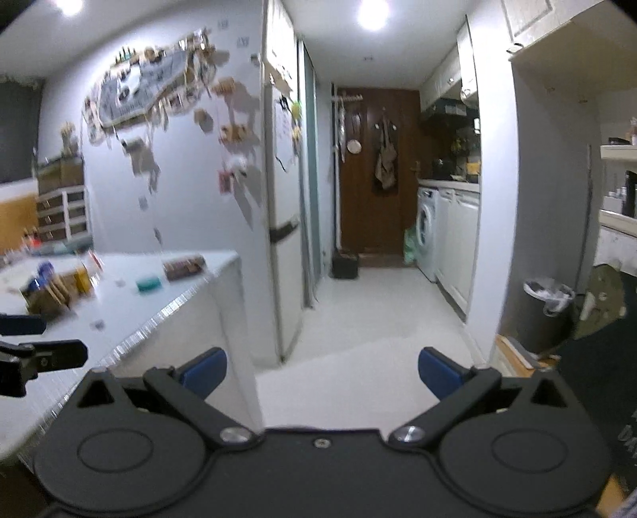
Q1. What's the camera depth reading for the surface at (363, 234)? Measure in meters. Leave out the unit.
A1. 3.32

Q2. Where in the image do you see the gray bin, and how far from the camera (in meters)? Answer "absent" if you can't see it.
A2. (546, 307), 0.94 meters

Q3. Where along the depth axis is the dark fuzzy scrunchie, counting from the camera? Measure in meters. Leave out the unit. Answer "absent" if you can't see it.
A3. absent

